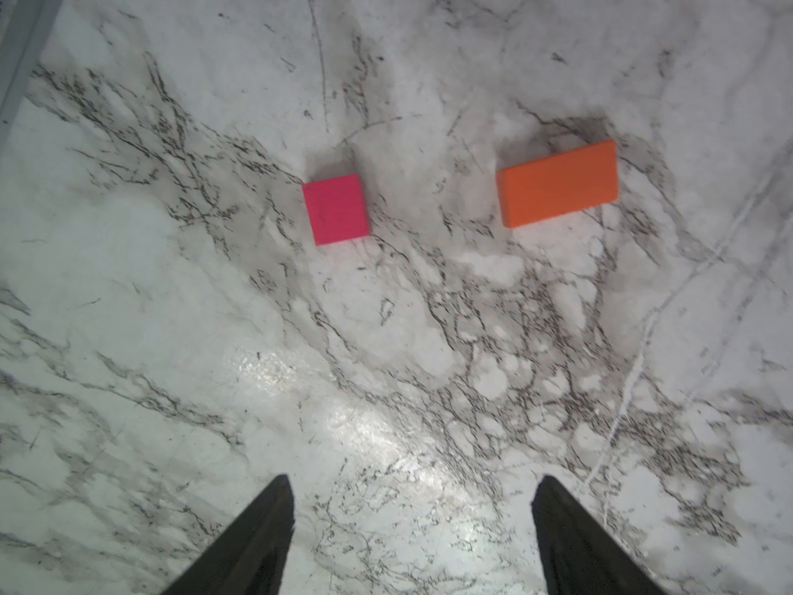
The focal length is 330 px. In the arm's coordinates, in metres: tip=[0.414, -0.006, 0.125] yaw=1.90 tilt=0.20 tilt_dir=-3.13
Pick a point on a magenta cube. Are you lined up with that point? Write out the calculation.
Magenta cube: at (334, 197)
Spot straight below the gripper: (396, 336)
Offset right in the picture ≈ -0.031 m
Offset up in the picture ≈ 0.079 m
Picture right, in the arm's axes = (cos(yaw), sin(yaw)) = (cos(1.90), sin(1.90)) = (-0.323, 0.946)
Picture up, in the arm's axes = (-sin(yaw), cos(yaw)) = (-0.946, -0.323)
Move = offset right · picture right + offset up · picture up = -0.031 · (-0.323, 0.946) + 0.079 · (-0.946, -0.323) = (-0.065, -0.055) m
Goal = tip + move = (0.414, -0.006) + (-0.065, -0.055) = (0.349, -0.061) m
Distance to move = √((-0.065)² + (-0.055)²) = 0.085 m
Lined up (within 0.02 m)? 0.085 ≥ 0.02, so no
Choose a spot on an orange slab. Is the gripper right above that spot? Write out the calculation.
Orange slab: at (565, 182)
Spot straight below the gripper: (396, 336)
Offset right in the picture ≈ 0.090 m
Offset up in the picture ≈ 0.085 m
Picture right, in the arm's axes = (cos(yaw), sin(yaw)) = (cos(1.90), sin(1.90)) = (-0.323, 0.946)
Picture up, in the arm's axes = (-sin(yaw), cos(yaw)) = (-0.946, -0.323)
Move = offset right · picture right + offset up · picture up = 0.090 · (-0.323, 0.946) + 0.085 · (-0.946, -0.323) = (-0.109, 0.058) m
Goal = tip + move = (0.414, -0.006) + (-0.109, 0.058) = (0.305, 0.052) m
Distance to move = √((-0.109)² + 0.058²) = 0.123 m
Lined up (within 0.02 m)? 0.123 ≥ 0.02, so no
